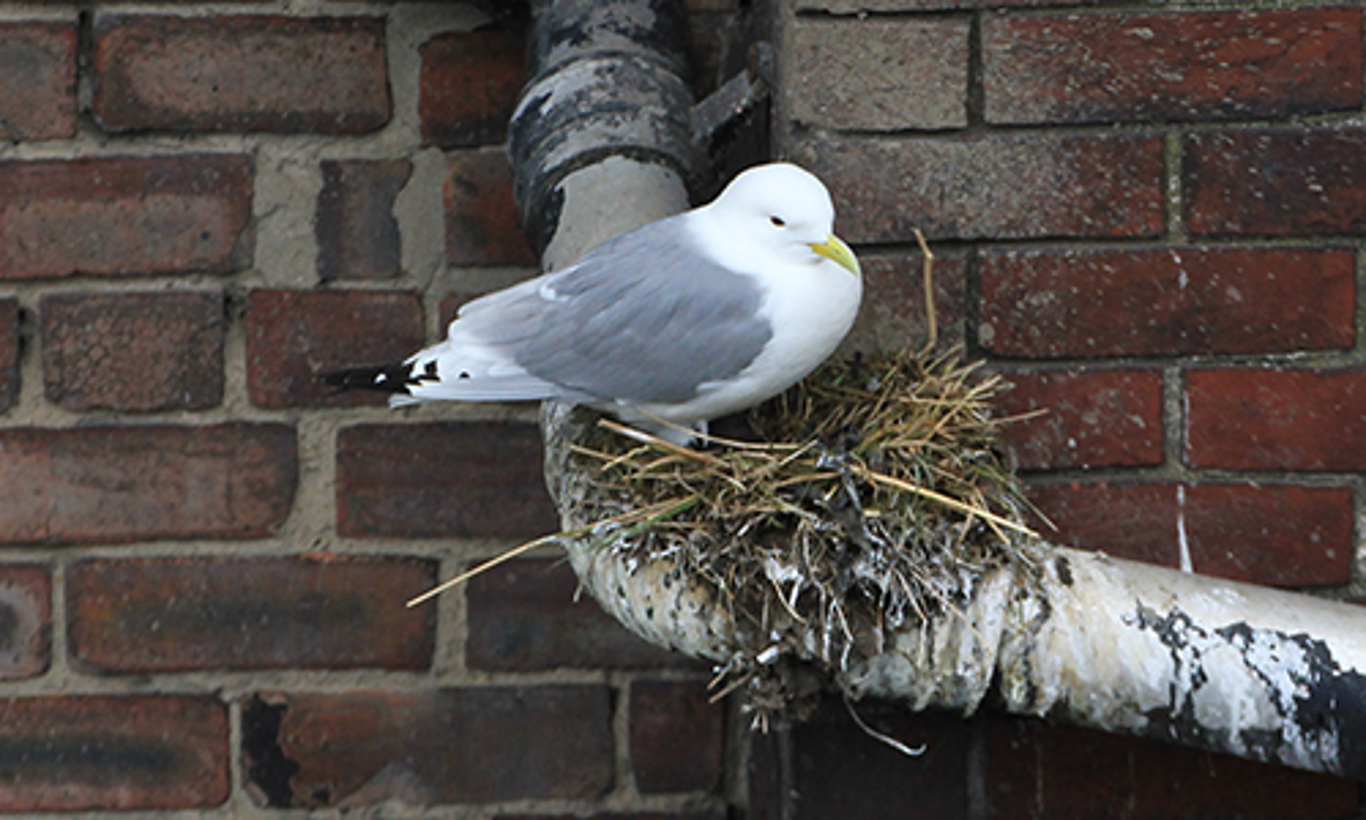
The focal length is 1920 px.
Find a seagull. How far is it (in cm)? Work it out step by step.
Position in the image: (659, 318)
Edge pixels: (321, 378), (856, 258)
Apparent size = √((856 − 321)² + (378 − 258)²) = 548 px
True size ≈ 30.1 cm
Distance from the camera = focal length × true size / apparent size = 1920 × 30.1 / 548 = 105.5 cm
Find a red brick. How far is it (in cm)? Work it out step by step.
Position in the image: (1167, 302)
Edge pixels: (982, 304), (1353, 299)
Apparent size = √((1353 − 982)² + (304 − 299)²) = 371 px
True size ≈ 22.3 cm
Distance from the camera = focal length × true size / apparent size = 1920 × 22.3 / 371 = 115.4 cm
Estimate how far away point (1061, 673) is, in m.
1.007
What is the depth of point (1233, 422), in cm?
115.8
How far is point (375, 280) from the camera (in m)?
1.319
